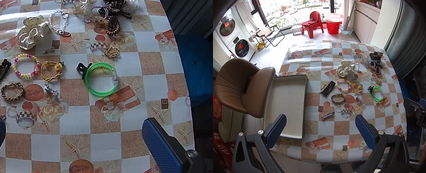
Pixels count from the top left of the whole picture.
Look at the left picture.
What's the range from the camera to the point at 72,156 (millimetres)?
321 millimetres
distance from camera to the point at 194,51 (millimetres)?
594 millimetres
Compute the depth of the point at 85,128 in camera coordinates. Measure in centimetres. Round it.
34 centimetres
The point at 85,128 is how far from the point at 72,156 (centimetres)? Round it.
7 centimetres
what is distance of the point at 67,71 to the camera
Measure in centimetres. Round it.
37 centimetres
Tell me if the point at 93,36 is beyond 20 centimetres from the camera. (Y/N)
Y
